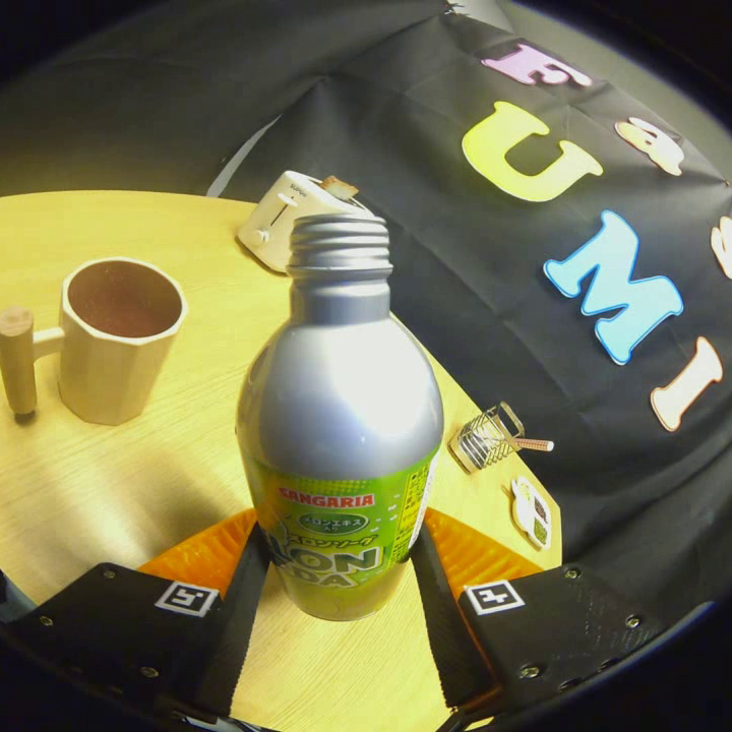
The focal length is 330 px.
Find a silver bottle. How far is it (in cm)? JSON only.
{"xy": [339, 405], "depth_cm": 7.8}
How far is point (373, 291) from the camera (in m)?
0.084
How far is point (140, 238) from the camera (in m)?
0.406
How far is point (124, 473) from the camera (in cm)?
20.0
